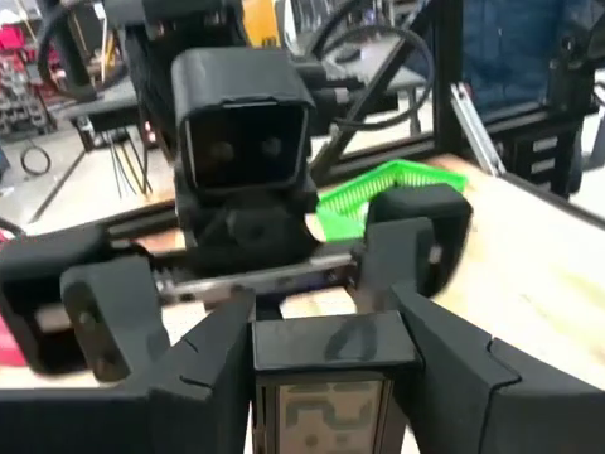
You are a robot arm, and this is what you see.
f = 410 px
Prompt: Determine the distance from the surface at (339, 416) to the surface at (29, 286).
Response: Approximately 4.4 inches

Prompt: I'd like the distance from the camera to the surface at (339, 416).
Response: Approximately 3.3 inches

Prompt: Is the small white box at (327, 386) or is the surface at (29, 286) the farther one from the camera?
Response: The surface at (29, 286)

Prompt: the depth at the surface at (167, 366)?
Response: Approximately 2.5 inches

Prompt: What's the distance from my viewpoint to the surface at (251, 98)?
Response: Approximately 5.2 inches

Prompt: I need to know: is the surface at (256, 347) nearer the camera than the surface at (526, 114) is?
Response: Yes

